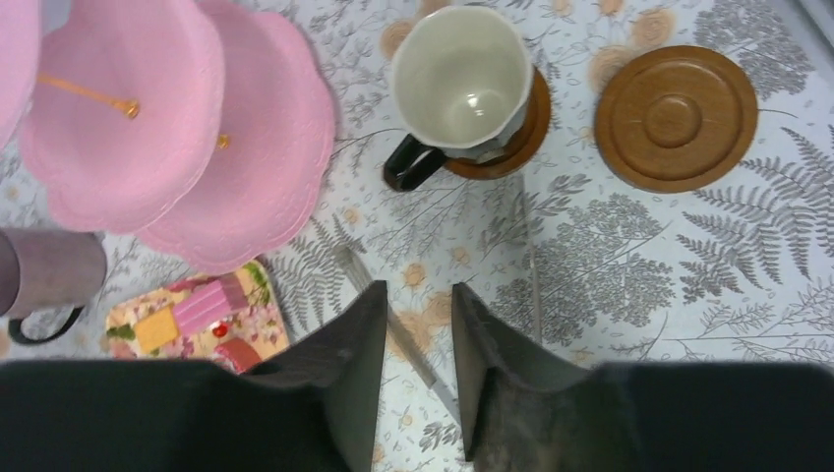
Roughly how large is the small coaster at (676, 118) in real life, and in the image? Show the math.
Physical size ≈ 10.8 cm
Opposite edges: (676, 46), (676, 192)
Apparent size = 192 - 46 = 146 px
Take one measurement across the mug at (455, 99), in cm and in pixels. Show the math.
Physical size ≈ 8.0 cm
Opposite edges: (392, 94), (528, 105)
Apparent size = √((528 - 392)² + (105 - 94)²) = 136 px
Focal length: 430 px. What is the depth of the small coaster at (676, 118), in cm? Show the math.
Depth = focal length · physical size / apparent size = 430 · 10.8 / 146 = 31.8 cm
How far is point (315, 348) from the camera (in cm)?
8.6
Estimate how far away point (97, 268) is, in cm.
46.4
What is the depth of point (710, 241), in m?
0.320
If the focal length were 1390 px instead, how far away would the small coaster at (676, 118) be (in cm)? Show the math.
Depth = focal length · physical size / apparent size = 1390 · 10.8 / 146 = 102.8 cm
